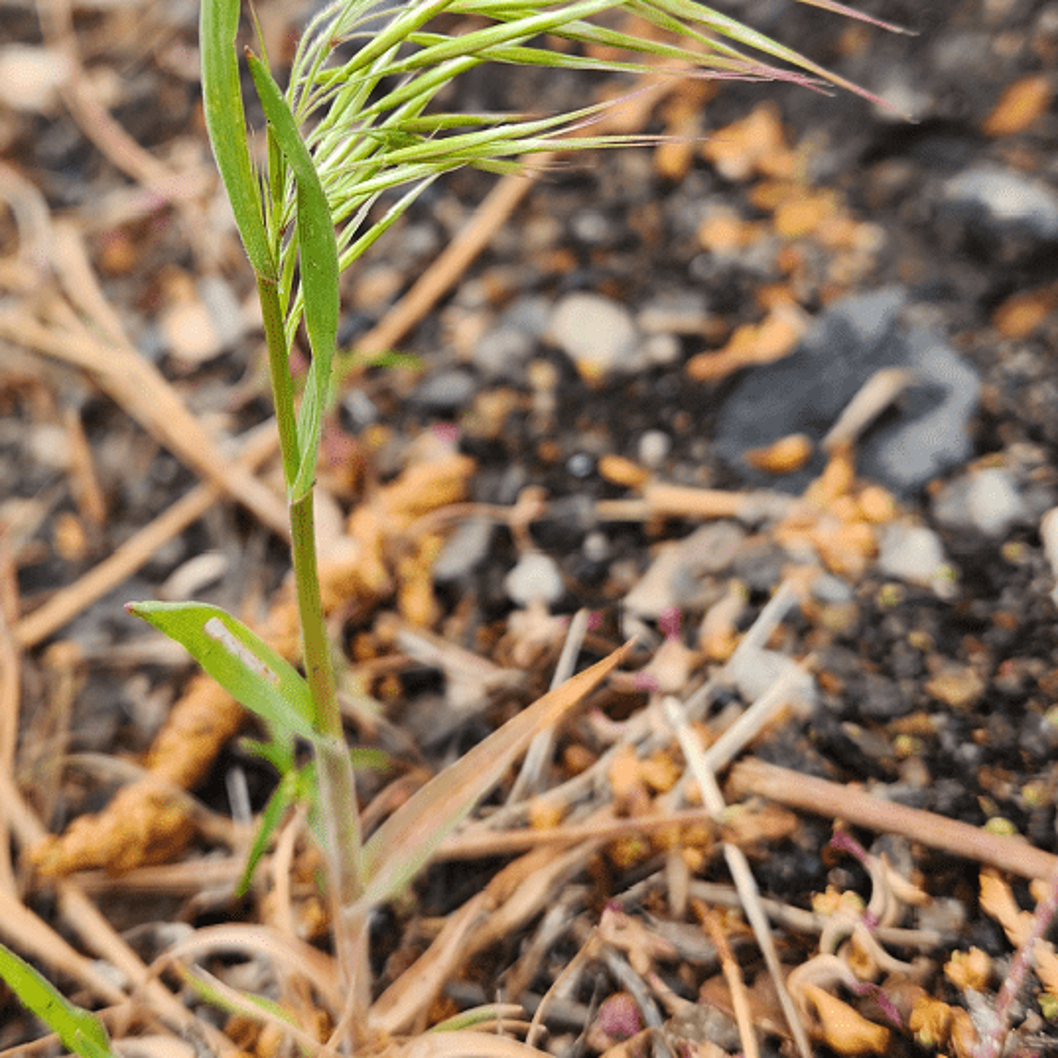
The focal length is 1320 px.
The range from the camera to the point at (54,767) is thirteen centimetres.
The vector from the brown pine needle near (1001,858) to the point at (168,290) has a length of eleven centimetres.
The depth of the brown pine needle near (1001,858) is ten centimetres.
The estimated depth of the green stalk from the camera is nine centimetres.
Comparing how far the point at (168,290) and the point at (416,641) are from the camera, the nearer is the point at (416,641).
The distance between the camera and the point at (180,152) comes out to eighteen centimetres.
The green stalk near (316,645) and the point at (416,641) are four centimetres apart.
